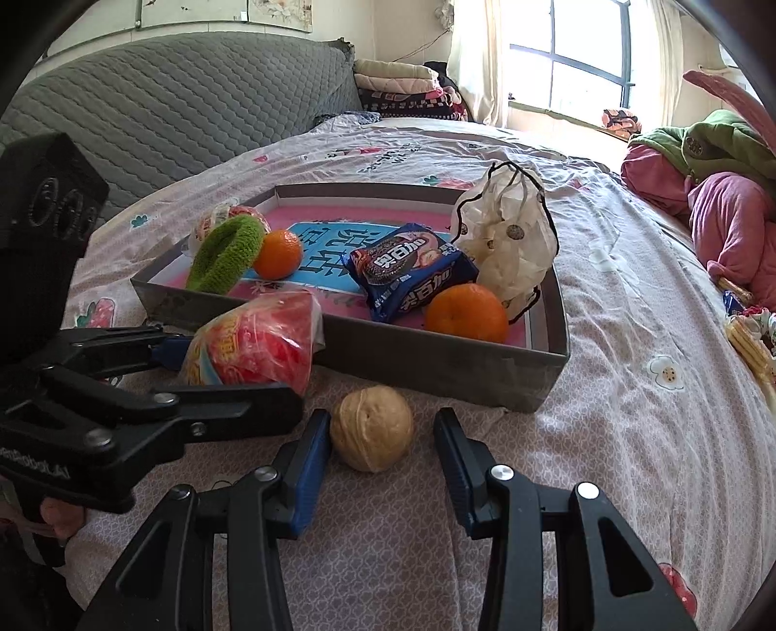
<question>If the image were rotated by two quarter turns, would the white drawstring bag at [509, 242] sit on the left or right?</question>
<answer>left</answer>
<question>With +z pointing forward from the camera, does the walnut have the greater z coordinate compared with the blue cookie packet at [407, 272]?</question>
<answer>no</answer>
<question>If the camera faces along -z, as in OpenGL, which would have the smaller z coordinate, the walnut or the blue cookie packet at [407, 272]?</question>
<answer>the blue cookie packet</answer>
